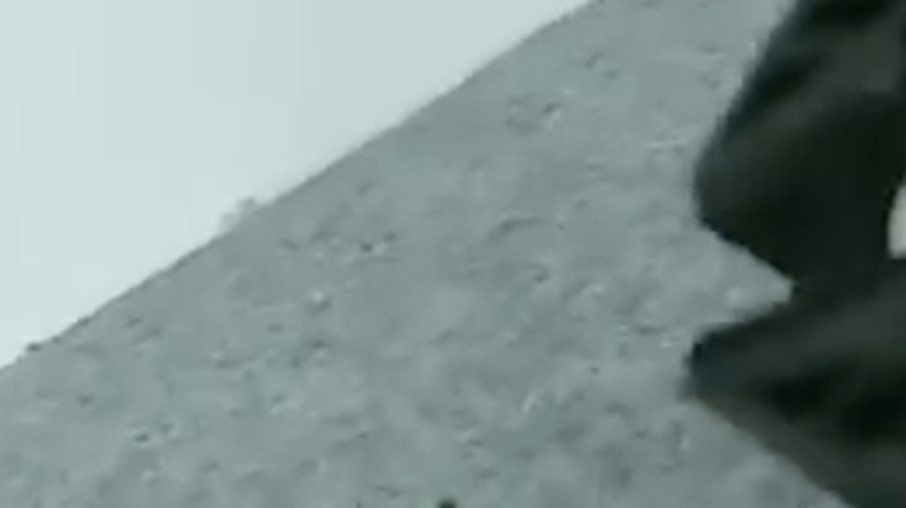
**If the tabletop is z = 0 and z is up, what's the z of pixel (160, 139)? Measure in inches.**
1.4 inches

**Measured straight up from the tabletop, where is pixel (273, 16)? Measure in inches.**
2.1 inches

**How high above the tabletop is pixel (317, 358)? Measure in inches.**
0.0 inches

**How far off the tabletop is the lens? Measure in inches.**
8.6 inches

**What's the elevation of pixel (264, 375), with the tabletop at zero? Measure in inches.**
0.0 inches

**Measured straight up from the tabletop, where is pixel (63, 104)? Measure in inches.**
2.4 inches

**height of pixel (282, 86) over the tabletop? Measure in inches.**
1.2 inches

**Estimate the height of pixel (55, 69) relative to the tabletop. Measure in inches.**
2.8 inches

